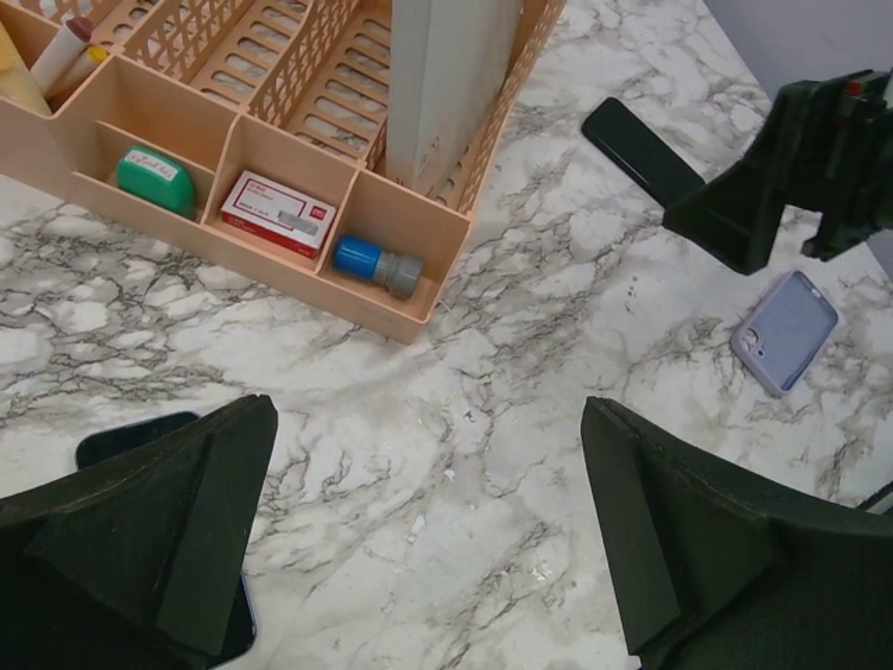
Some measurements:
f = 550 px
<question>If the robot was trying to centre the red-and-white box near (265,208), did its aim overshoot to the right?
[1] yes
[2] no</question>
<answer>1</answer>
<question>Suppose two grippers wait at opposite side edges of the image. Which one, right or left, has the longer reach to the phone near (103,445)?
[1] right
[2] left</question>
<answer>1</answer>
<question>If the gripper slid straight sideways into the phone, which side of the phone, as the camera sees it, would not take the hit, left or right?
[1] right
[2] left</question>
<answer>2</answer>
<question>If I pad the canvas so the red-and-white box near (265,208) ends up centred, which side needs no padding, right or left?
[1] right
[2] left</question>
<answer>1</answer>
